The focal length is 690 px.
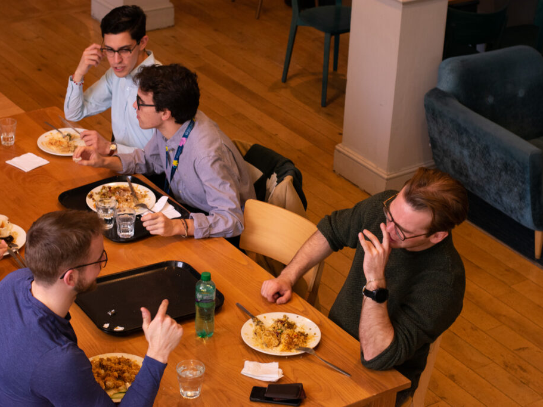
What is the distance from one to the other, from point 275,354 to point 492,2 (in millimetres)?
5158

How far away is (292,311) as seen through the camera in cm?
225

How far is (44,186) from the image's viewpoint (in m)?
2.92

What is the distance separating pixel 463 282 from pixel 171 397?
3.05 ft

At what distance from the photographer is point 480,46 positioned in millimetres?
6225

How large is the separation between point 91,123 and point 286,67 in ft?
5.61

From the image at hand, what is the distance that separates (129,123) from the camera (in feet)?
11.3

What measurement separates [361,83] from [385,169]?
561mm

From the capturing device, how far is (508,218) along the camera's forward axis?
4.27 metres

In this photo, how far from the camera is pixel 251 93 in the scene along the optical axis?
5.76 m

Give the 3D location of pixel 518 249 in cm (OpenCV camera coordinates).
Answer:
(143, 27, 400)

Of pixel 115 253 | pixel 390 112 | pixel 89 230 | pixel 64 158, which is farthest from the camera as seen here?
pixel 390 112

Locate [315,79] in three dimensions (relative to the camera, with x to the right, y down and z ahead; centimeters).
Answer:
(39, -109, 605)

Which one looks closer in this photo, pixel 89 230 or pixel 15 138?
pixel 89 230

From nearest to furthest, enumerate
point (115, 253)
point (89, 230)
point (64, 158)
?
point (89, 230), point (115, 253), point (64, 158)

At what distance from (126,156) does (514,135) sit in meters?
2.05

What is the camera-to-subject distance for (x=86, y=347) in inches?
81.3

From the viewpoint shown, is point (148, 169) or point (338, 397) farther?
point (148, 169)

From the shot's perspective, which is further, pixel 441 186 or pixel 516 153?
pixel 516 153

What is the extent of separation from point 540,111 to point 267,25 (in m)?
3.56

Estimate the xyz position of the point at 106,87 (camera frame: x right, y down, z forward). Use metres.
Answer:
(-0.85, -0.60, 3.57)

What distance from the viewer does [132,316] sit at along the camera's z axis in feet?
7.21

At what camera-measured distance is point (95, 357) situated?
198 cm
